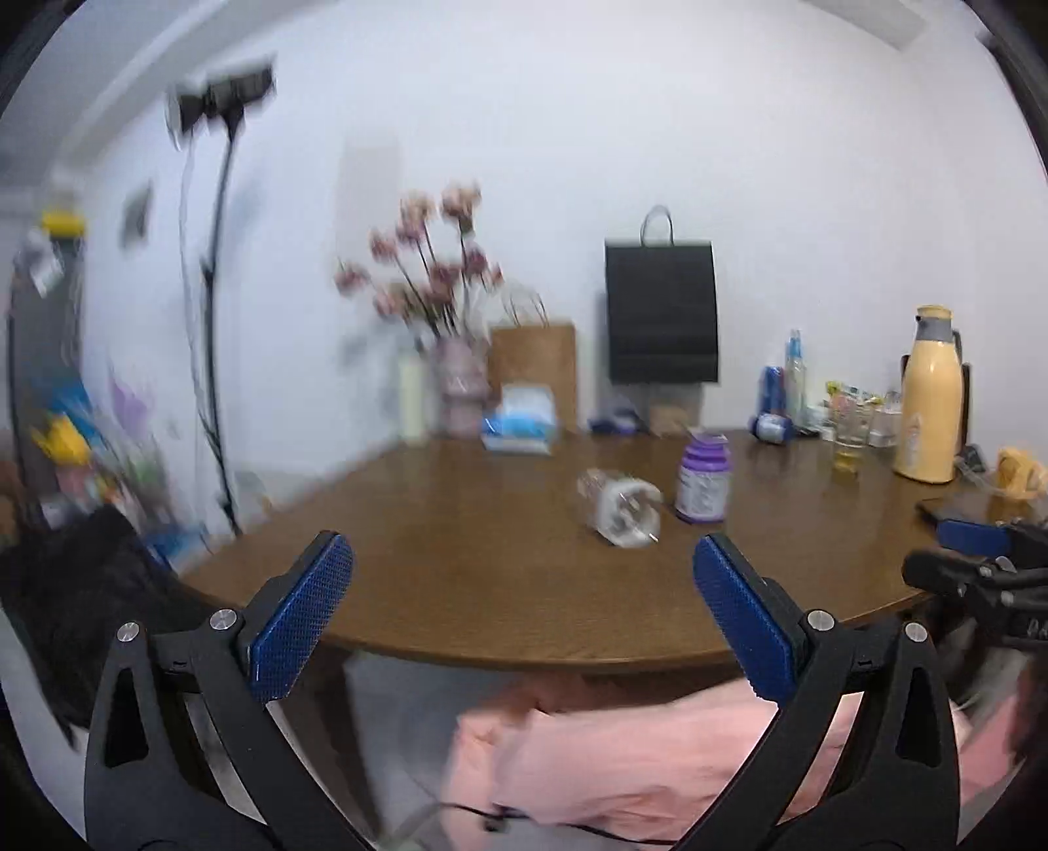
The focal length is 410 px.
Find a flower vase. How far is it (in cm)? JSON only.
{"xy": [460, 359], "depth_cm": 90.6}
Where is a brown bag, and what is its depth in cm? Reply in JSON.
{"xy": [525, 353], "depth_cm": 95.1}
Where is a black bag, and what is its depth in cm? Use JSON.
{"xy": [660, 288], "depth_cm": 82.3}
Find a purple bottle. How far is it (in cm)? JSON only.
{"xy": [704, 483], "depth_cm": 41.7}
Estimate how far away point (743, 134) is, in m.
0.809
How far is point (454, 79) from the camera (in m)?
0.879
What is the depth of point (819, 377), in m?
0.914
